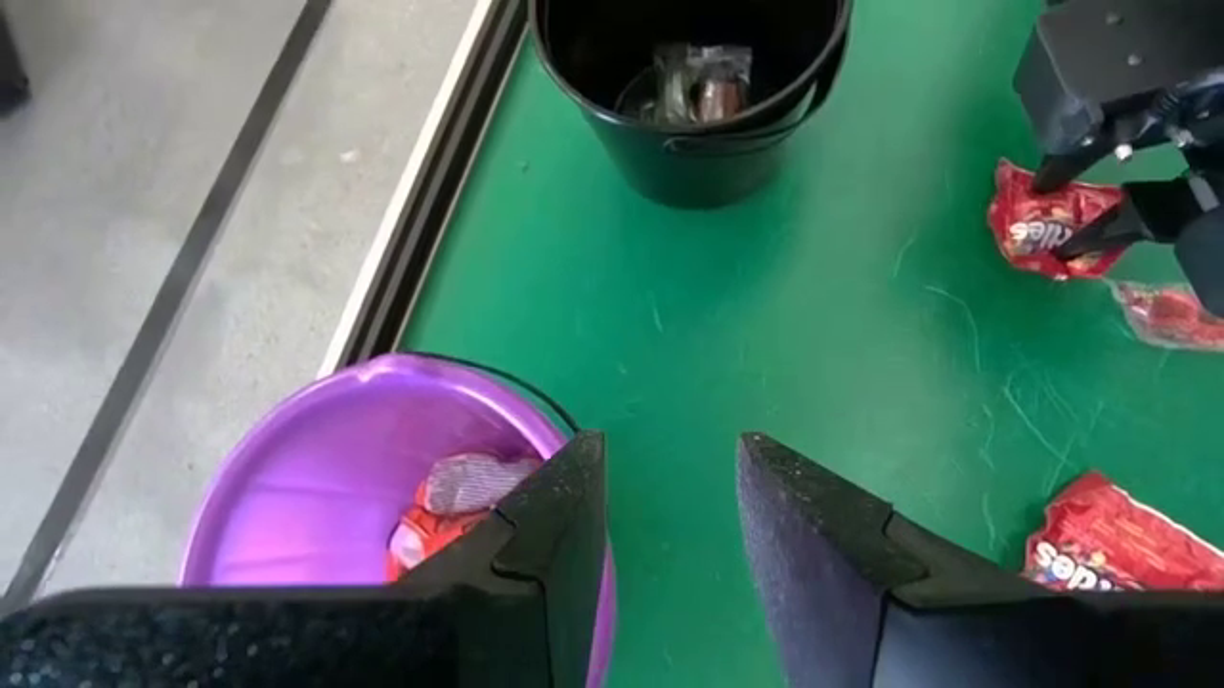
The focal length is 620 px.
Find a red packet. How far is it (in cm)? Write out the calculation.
Location: (1035, 220)
Edges: (1044, 274), (1064, 188)
Apparent size = sqrt((1064 - 1044)^2 + (274 - 188)^2) = 88 px
Physical size: about 4.9 cm
Distance from the camera = focal length * physical size / apparent size = 620 * 4.9 / 88 = 34.5 cm
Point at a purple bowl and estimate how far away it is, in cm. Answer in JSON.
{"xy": [308, 497], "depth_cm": 27.5}
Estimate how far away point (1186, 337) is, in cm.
30.7
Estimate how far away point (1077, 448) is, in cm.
30.9
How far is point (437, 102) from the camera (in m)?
0.416
